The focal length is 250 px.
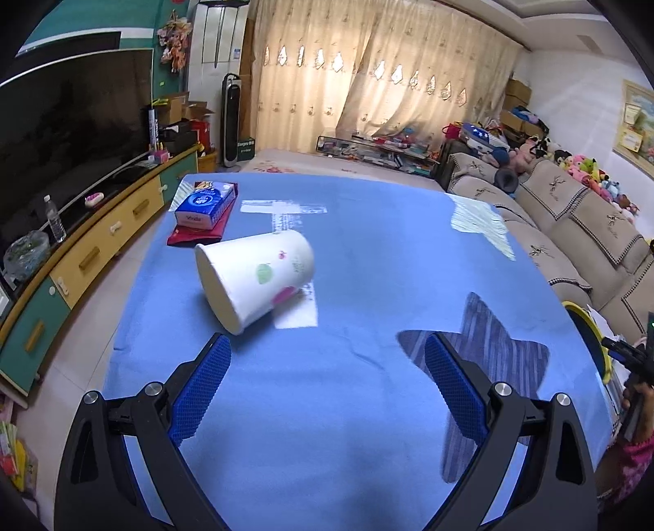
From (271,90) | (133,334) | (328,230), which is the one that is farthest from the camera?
(271,90)

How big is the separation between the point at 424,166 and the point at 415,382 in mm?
2608

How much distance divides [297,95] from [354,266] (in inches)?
106.08

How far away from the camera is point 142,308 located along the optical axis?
192 mm

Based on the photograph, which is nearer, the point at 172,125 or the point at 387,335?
the point at 387,335

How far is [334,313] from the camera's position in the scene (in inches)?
8.97

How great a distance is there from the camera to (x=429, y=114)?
2.245 m

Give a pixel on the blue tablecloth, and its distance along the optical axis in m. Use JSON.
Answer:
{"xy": [368, 253], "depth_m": 0.300}

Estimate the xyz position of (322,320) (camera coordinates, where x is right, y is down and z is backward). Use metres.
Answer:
(-0.002, 0.045, -0.221)

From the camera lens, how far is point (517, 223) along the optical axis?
3.991 feet

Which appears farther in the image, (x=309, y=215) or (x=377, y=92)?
(x=377, y=92)

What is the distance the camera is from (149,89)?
1.104m

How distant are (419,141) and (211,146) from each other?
7.151 feet

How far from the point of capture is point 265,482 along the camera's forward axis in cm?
11.5

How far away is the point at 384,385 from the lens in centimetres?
18.1

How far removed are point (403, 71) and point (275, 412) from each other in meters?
2.957

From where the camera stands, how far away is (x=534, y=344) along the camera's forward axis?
8.92 inches

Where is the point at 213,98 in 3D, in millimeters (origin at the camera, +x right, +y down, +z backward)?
(-1017, -1558, -1747)
